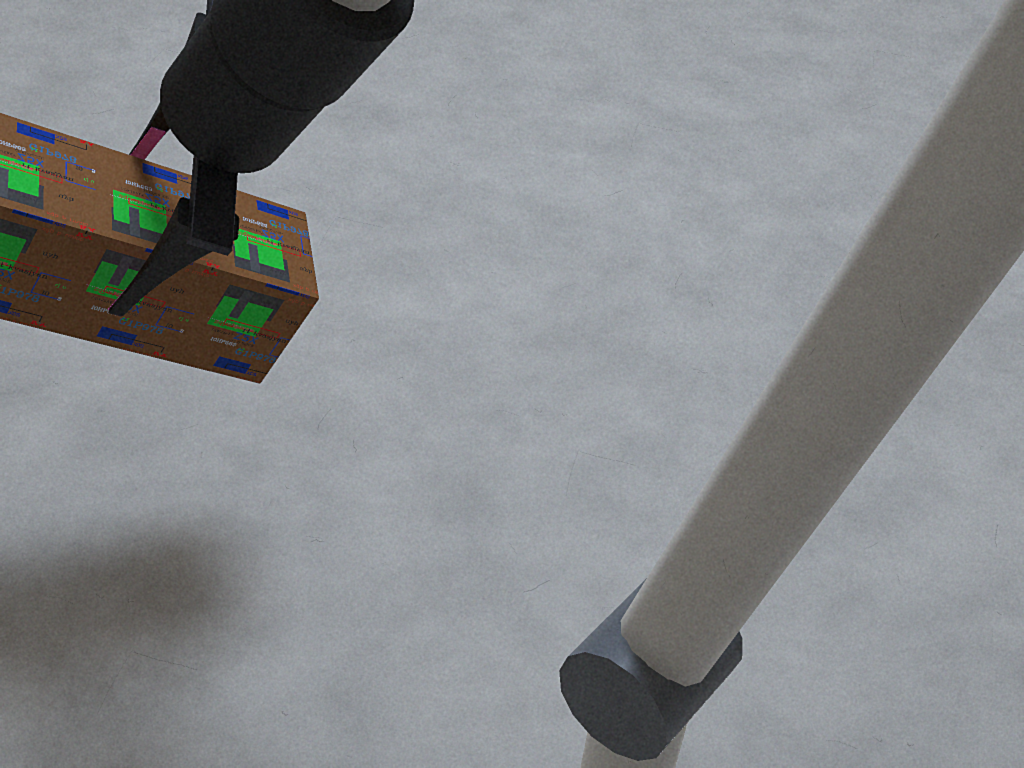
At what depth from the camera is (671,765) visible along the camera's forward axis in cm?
63.1

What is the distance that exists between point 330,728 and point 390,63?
78.2 centimetres

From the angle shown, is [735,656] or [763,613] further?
[763,613]

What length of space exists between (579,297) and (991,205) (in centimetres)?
73.1

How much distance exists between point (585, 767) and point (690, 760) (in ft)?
0.51

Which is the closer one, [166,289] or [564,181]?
[166,289]

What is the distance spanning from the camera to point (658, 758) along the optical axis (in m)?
0.62

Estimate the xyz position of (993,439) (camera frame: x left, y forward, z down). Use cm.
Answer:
(-35.2, 101.7, 4.1)

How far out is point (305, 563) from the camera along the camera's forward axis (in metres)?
0.87

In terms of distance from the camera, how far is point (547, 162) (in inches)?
49.46

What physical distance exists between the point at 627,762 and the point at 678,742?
0.02m

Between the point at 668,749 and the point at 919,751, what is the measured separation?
25.2 centimetres

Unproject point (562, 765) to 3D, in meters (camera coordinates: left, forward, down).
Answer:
(-0.028, 0.774, 0.212)

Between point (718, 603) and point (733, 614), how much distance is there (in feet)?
0.04

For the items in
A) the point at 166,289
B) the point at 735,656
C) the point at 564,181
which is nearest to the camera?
the point at 735,656

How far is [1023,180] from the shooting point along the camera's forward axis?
37.1 cm

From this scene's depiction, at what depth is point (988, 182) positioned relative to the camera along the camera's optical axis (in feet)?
1.23

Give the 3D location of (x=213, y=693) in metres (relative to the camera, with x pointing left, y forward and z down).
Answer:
(0.170, 0.790, 0.176)

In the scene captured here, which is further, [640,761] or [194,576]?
[194,576]

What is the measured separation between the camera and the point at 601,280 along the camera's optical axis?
1125 mm

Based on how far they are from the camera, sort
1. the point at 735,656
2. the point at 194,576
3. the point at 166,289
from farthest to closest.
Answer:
the point at 194,576
the point at 166,289
the point at 735,656

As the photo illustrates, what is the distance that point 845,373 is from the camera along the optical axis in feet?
1.43

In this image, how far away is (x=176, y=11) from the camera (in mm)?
1417
